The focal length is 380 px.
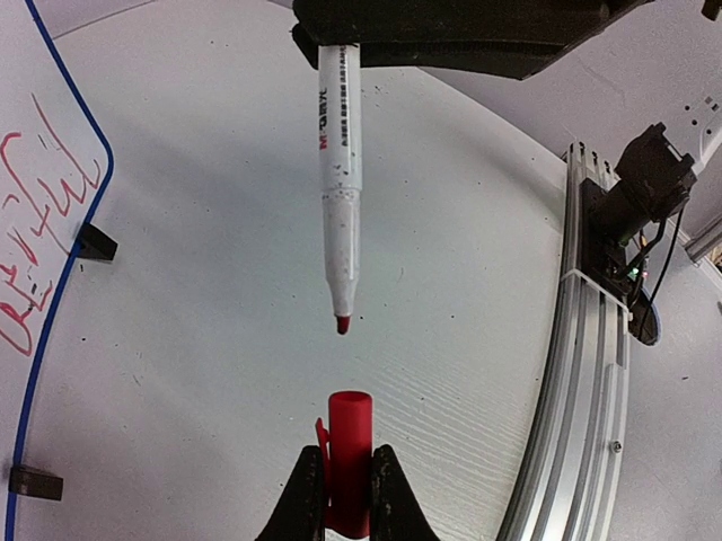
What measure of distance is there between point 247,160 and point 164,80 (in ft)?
0.537

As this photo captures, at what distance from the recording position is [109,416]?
7.03 inches

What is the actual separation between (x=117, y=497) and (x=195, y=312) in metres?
0.125

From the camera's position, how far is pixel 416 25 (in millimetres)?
76

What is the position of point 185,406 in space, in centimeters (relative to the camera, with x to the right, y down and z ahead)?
(-9.6, 8.2, 19.7)

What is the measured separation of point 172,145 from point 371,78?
286 mm

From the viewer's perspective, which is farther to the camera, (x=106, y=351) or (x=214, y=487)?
(x=106, y=351)

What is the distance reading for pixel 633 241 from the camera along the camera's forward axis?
408 mm

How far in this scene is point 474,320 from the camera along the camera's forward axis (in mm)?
293

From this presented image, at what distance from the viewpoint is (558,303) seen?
1.126 feet

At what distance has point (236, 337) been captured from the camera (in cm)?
23.1

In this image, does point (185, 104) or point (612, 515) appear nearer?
point (612, 515)

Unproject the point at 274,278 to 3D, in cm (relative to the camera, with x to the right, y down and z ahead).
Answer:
(-5.3, 1.1, 26.2)

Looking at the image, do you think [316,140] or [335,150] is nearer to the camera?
[335,150]

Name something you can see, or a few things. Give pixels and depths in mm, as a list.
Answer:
- white marker [340,192]: 84 mm
- aluminium rail [587,373]: 285 mm
- red marker cap [348,445]: 83 mm

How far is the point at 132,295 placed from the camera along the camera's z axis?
0.223 meters

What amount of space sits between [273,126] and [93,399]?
11.22 inches

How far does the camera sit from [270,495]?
0.603 ft
